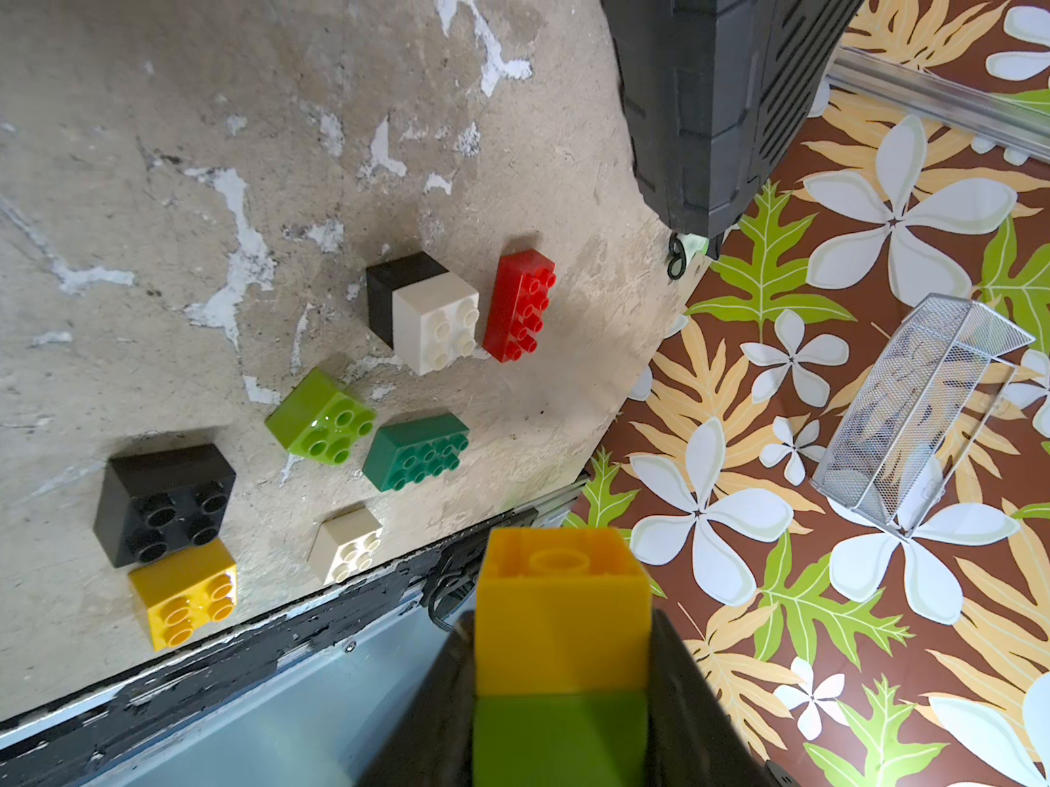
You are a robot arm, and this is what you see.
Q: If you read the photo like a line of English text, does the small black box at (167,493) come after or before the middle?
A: Before
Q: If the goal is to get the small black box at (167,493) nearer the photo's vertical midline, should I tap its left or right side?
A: Left
